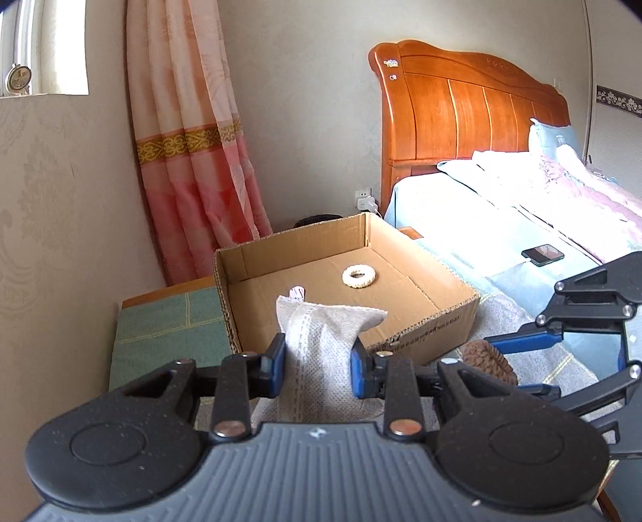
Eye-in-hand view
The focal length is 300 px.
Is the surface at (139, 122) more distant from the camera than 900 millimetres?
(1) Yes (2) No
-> (2)
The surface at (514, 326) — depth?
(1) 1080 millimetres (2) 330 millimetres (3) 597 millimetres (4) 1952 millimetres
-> (2)
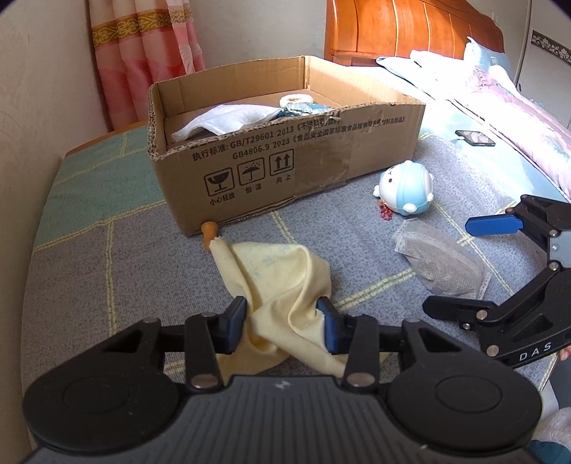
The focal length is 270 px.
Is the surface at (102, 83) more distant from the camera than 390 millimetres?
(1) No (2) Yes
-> (2)
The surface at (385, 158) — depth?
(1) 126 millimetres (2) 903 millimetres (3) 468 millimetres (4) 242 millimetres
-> (4)
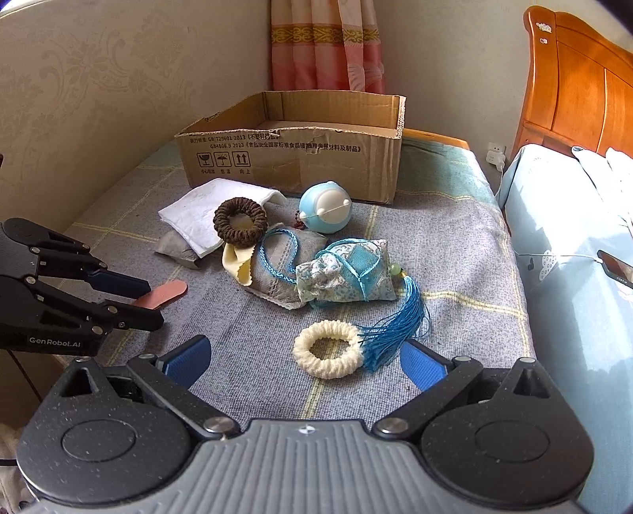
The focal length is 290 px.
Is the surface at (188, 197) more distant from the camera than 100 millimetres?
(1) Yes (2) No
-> (1)
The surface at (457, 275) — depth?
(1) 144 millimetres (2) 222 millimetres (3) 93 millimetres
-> (2)
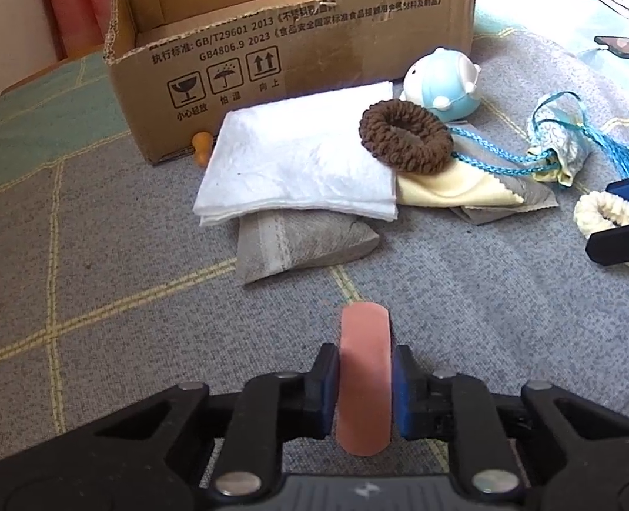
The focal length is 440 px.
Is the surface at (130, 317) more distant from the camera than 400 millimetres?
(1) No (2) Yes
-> (1)
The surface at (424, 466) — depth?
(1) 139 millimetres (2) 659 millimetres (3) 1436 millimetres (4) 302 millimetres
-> (1)
